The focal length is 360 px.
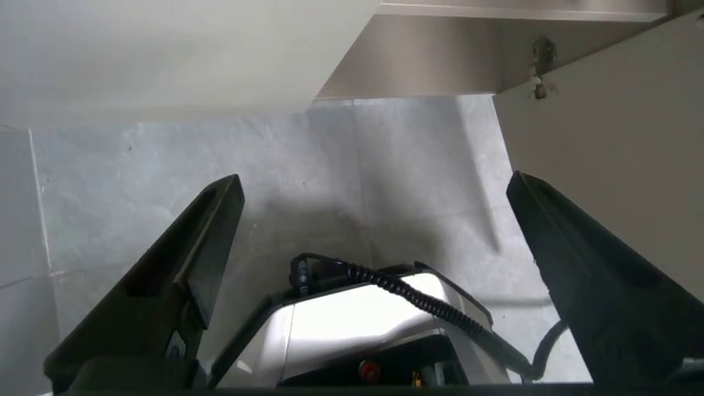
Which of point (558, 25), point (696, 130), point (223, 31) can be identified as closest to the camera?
point (223, 31)

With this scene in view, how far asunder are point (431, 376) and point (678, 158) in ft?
1.412

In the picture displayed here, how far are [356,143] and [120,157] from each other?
425 mm

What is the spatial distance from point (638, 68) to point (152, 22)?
0.544 meters

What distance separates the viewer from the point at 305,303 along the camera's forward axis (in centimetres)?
46.3

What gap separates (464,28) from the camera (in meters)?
0.654

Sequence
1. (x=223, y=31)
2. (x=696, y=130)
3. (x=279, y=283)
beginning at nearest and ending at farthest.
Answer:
(x=223, y=31) < (x=696, y=130) < (x=279, y=283)

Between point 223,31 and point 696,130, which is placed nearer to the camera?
point 223,31

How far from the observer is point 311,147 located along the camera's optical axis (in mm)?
705

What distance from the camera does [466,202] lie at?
32.21 inches

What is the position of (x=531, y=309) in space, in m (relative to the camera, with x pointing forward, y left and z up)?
(0.921, -0.467, -0.282)

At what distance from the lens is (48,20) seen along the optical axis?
0.230 m

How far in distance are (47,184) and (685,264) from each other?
0.941m

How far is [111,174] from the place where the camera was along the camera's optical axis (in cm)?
59.8

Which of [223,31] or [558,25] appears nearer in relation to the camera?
[223,31]

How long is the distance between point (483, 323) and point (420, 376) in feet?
0.428

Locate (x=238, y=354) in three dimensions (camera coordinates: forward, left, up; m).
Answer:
(0.458, 0.145, -0.198)

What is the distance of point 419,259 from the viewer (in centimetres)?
79.5

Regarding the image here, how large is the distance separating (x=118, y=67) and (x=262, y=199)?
0.387 meters

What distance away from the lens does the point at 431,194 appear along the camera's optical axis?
790 millimetres

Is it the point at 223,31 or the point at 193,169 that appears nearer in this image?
the point at 223,31

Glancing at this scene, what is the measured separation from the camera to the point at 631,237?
1.717ft

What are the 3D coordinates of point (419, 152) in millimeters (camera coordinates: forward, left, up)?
(775, -147, 104)
